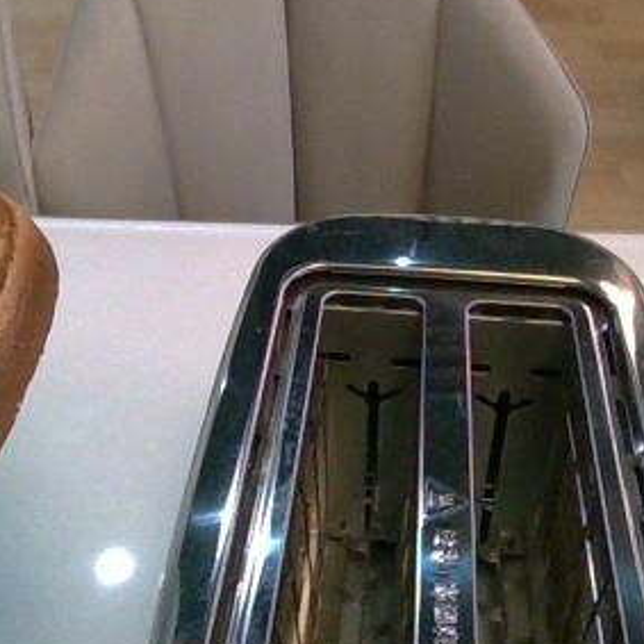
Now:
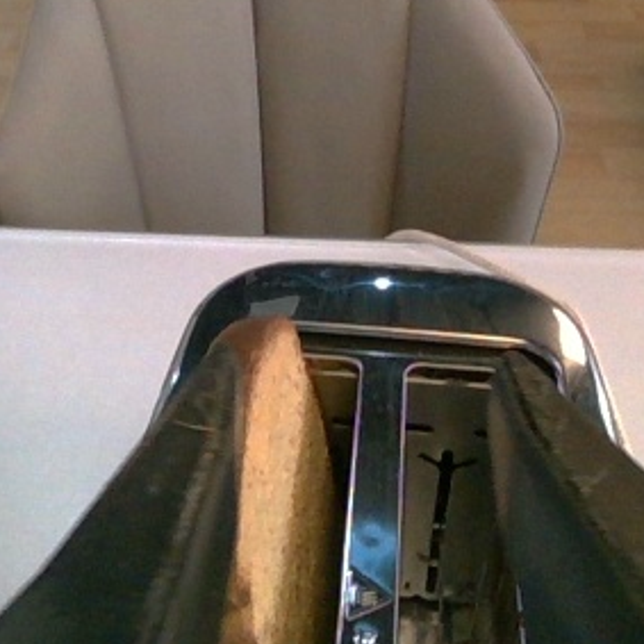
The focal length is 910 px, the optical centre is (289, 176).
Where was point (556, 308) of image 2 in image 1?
[607, 254]
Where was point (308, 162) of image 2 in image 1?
[339, 160]
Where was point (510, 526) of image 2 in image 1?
on the gripper
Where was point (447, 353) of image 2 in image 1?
[506, 292]
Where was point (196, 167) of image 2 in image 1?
[230, 165]
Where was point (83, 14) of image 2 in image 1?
[121, 14]
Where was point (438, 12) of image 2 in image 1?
[466, 11]
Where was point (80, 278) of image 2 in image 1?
[123, 264]
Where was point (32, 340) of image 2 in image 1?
[79, 321]
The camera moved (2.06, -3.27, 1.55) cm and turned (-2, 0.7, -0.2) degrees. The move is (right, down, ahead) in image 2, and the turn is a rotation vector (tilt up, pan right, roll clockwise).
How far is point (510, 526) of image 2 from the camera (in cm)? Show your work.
In image 1: it moves with the camera, so can't triangulate
Depth by eye ≈ 9.1 cm
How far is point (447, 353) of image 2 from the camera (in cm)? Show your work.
In image 1: (506, 292)
Lens distortion: small
With the camera's turn undone = (506, 292) rotated by (2, -0.7, 0.2) degrees = (493, 260)
Shift in y = 260 - 353 = -93 px
Pixels from centre = 260 - 176 = 84 px
Depth = (focal length × move down - pixels from centre × move ahead) / shift = (910 × (-3.27) - 84 × 1.55) / (-93) = (-2975.7 - 130.2) / (-93) = -3105.9 / (-93) = 33.4 cm
